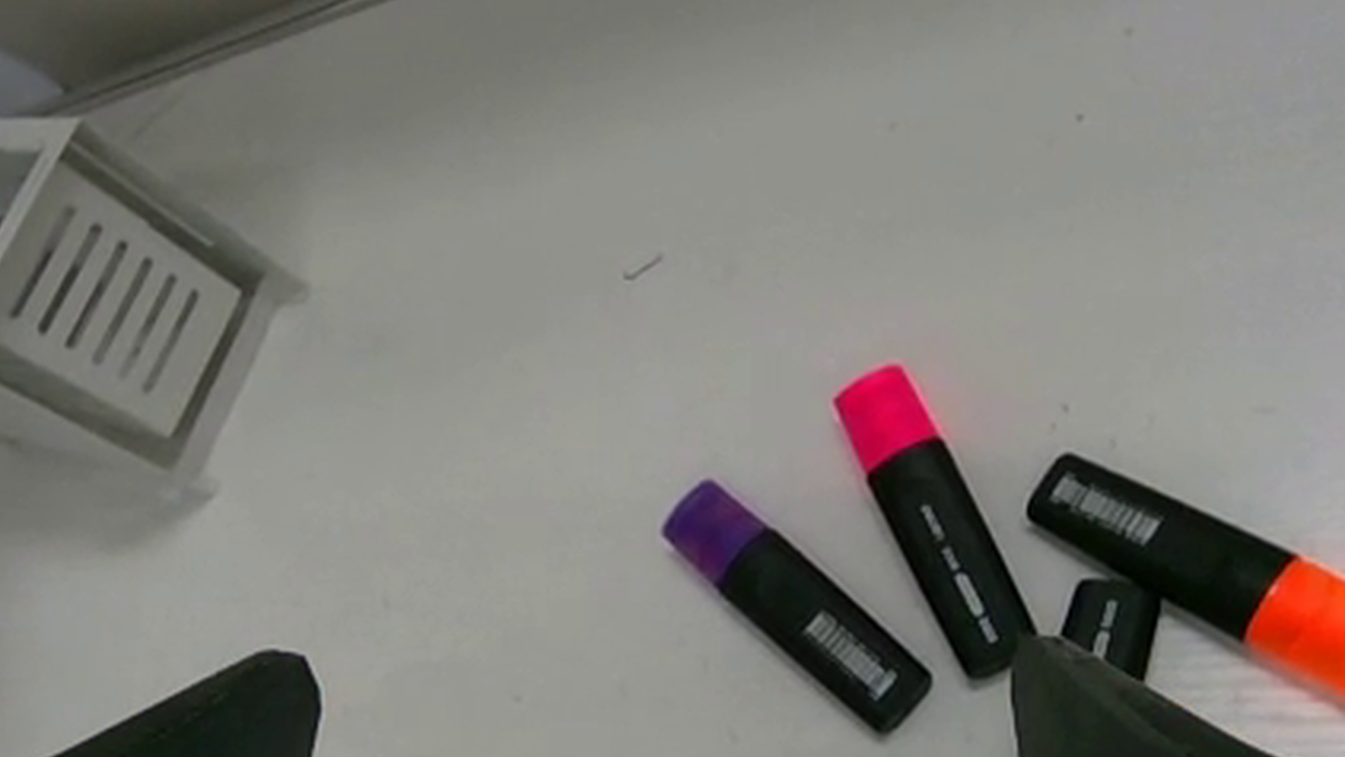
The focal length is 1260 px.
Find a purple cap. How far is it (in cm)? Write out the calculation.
Location: (710, 523)
Opposite edges: (684, 558), (734, 501)
Size in the image = √((734 − 684)² + (558 − 501)²) = 76 px
Real size ≈ 2.5 cm
Distance = focal length × real size ÷ size in the image = 1260 × 2.5 ÷ 76 = 41.4 cm
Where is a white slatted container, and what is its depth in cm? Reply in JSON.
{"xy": [39, 294], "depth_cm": 48.5}
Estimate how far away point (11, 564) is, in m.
0.612
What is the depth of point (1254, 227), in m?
0.384
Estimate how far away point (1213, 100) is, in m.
0.407
